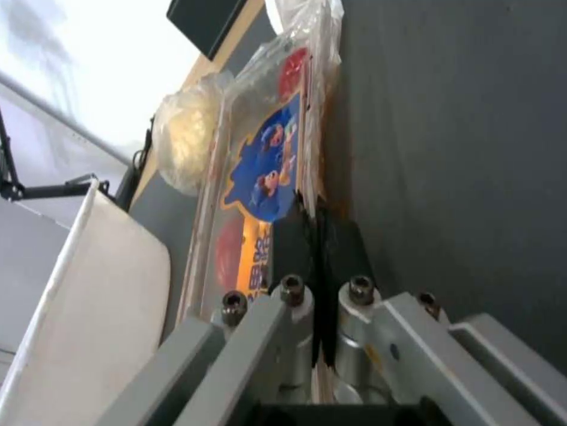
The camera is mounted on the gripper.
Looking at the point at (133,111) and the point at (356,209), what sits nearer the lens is the point at (356,209).
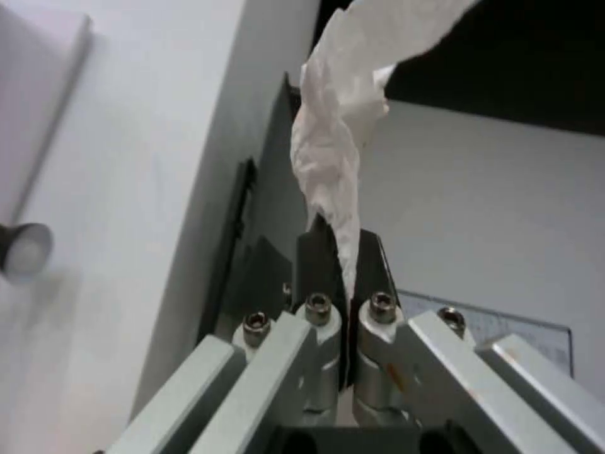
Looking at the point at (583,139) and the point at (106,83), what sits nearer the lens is the point at (106,83).
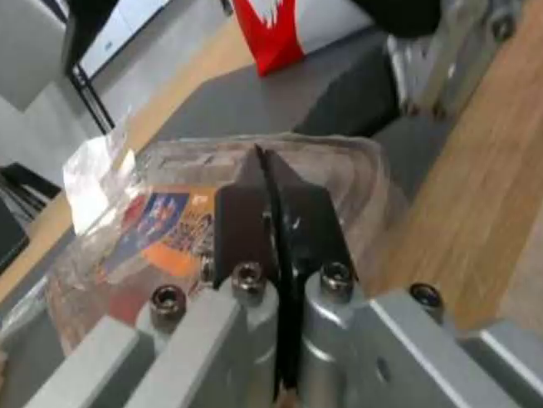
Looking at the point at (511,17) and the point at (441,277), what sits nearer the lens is the point at (511,17).
